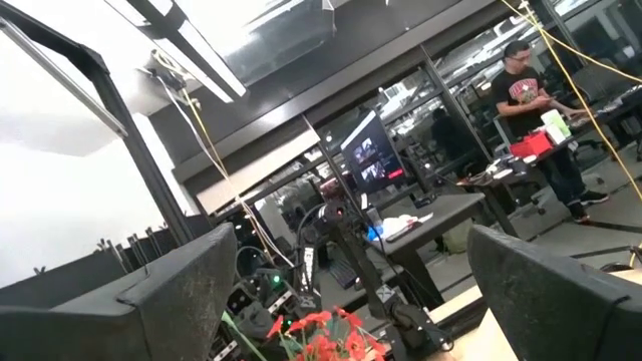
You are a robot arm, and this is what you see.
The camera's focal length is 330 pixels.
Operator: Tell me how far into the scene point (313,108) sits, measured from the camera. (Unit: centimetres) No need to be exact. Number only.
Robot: 349
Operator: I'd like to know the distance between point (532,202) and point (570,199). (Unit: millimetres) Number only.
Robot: 612
